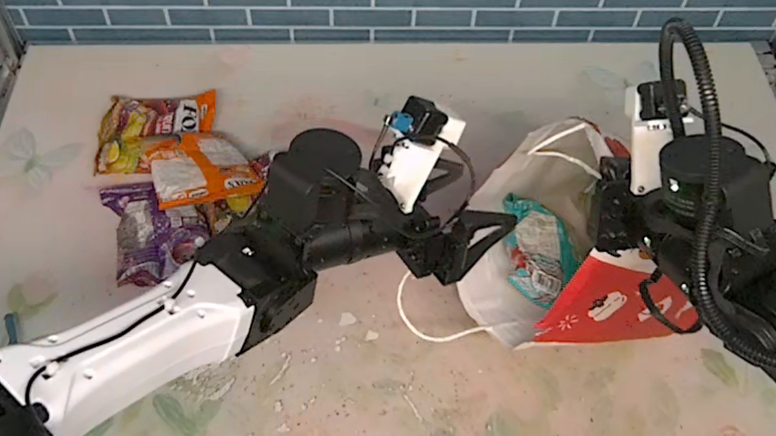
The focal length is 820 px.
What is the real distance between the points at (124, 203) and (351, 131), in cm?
32.3
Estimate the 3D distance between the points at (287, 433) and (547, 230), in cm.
35.8
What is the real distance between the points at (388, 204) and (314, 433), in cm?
32.4
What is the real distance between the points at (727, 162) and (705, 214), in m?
0.04
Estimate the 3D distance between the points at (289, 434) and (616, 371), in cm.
37.1
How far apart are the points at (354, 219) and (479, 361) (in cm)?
34.5
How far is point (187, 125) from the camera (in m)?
1.10
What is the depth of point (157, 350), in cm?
52.7
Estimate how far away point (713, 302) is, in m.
0.56
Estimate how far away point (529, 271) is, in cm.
86.2
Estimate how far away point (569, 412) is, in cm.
89.3
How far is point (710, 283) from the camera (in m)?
0.55
